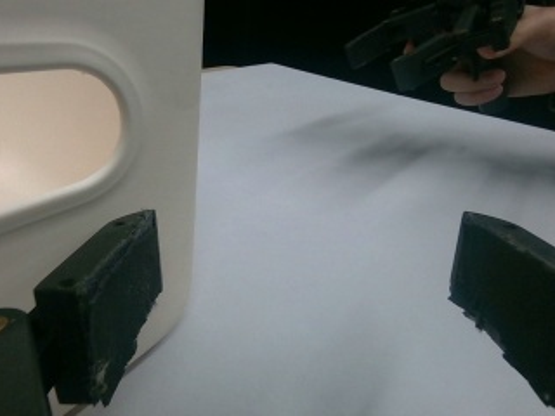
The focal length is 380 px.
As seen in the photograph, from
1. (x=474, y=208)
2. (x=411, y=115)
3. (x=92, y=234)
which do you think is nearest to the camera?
(x=92, y=234)

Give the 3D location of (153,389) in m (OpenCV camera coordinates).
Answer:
(-0.047, 0.069, 0.142)

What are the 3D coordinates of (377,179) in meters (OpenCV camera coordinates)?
(0.085, -0.025, 0.323)

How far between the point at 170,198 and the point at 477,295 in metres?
0.093

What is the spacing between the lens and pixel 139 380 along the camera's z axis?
14.4 cm

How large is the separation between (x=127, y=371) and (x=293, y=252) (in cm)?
11.1

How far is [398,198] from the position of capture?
29.8 centimetres

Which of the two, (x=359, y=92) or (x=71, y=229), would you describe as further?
(x=359, y=92)

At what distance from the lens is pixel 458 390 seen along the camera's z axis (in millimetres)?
157

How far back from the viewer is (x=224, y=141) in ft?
1.172

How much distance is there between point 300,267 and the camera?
0.701ft

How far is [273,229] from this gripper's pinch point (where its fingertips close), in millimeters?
129

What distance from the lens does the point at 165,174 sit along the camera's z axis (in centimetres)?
11.8

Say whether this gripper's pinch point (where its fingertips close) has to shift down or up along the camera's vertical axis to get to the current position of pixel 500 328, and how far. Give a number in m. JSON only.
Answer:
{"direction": "down", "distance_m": 0.019}

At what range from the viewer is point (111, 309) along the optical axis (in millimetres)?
66

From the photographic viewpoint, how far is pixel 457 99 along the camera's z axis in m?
0.330

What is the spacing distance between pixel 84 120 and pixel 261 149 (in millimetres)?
184

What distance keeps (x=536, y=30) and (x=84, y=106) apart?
0.318 metres

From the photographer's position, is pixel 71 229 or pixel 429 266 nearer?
pixel 71 229

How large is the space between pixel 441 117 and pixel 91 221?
1.714 feet

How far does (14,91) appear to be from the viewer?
224 millimetres

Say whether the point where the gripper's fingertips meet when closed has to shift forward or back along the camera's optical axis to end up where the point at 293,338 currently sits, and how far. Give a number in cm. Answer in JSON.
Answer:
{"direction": "forward", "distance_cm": 5.6}

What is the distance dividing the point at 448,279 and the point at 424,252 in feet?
0.083

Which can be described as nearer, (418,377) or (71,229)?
(71,229)

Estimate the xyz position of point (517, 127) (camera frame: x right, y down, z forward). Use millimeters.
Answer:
(329, -111, 516)

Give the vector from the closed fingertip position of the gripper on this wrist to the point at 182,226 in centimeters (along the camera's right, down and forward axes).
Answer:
(-4.2, -0.1, 1.8)

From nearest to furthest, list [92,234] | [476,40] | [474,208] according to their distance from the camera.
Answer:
1. [92,234]
2. [476,40]
3. [474,208]
